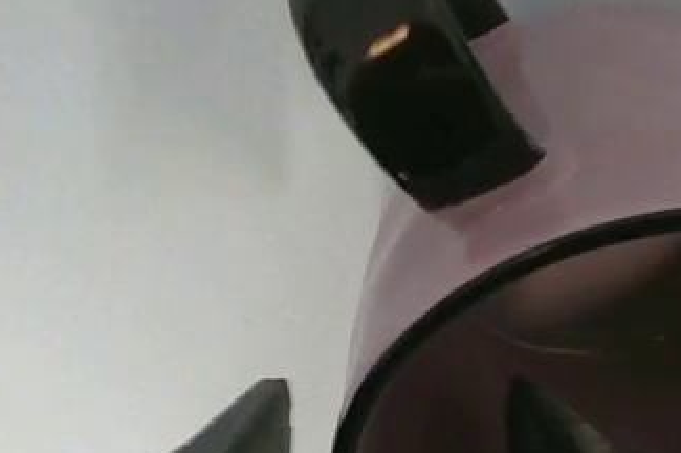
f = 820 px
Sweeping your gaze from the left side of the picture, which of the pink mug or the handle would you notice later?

the pink mug

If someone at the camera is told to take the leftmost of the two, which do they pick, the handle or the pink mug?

the handle

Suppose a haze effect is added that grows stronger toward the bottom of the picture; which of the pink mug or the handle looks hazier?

the pink mug

